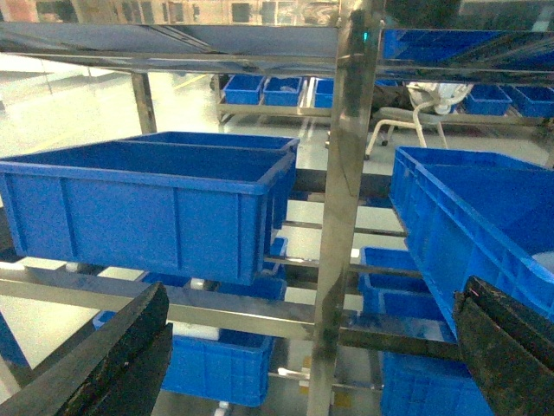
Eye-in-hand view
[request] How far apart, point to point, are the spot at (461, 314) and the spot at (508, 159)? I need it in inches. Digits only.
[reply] 43.2
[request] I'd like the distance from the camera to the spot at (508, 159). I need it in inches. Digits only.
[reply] 39.4
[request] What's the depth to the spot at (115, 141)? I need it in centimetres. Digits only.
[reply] 87.3
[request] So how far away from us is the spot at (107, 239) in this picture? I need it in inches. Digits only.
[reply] 22.5
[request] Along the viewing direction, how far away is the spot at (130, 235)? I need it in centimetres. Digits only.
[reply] 56.0
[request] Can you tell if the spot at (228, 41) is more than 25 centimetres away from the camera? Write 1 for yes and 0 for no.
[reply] 1
